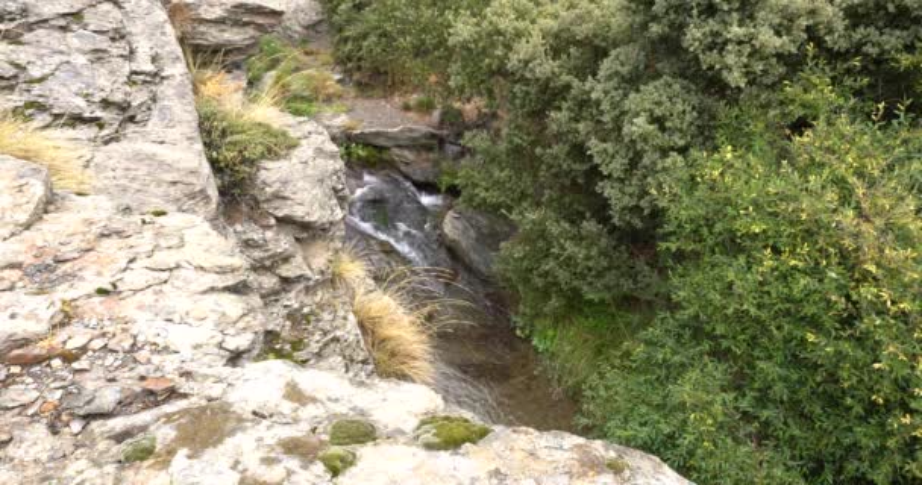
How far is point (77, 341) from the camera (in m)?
3.398
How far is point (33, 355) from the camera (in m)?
3.275
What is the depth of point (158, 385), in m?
3.289
